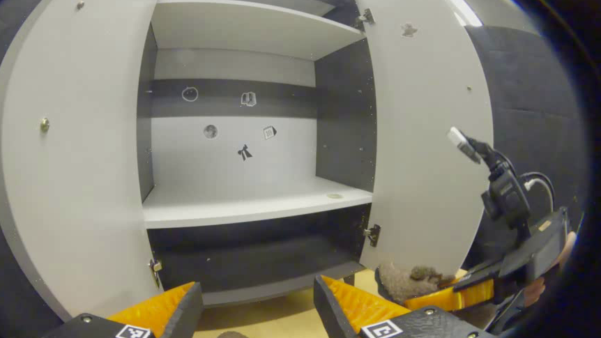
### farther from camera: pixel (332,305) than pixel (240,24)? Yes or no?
no

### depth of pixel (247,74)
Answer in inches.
21.2 inches

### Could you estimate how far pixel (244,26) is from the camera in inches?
15.3 inches

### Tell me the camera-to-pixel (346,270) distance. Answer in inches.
20.1 inches

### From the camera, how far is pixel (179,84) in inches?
17.8 inches

